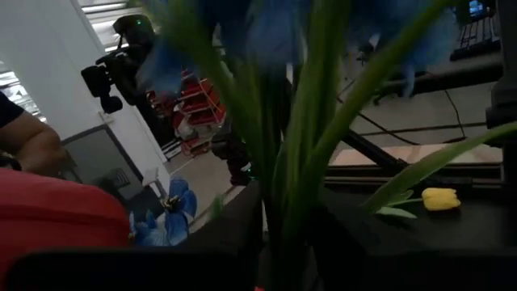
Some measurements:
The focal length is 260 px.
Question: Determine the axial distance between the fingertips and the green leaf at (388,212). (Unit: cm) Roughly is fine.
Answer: 26cm

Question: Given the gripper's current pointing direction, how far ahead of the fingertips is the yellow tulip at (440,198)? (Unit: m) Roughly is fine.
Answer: 0.24m

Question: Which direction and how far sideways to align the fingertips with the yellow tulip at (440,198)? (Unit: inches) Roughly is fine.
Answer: right 10in

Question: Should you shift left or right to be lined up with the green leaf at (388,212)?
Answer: right

